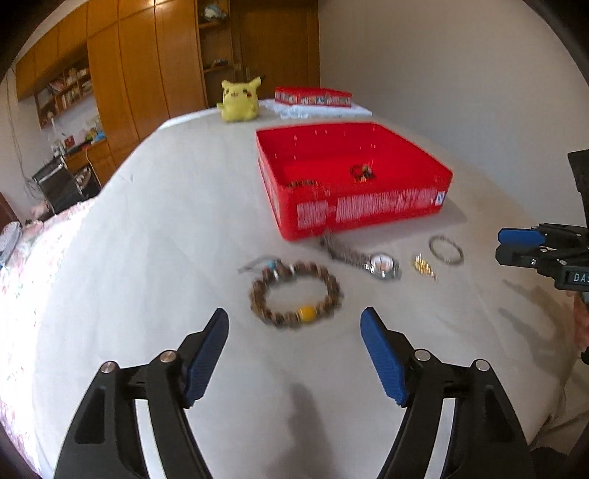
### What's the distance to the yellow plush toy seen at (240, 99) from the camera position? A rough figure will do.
59 cm

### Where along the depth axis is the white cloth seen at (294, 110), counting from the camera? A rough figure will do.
66 cm

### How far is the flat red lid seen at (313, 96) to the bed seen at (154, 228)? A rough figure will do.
71 cm

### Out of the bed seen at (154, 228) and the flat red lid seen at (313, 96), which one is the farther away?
the flat red lid

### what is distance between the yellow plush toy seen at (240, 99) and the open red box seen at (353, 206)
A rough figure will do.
60 cm

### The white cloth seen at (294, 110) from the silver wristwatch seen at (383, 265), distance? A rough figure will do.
67 cm

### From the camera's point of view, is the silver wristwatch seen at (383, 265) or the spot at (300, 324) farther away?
the silver wristwatch seen at (383, 265)

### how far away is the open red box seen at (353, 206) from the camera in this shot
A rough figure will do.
24 cm

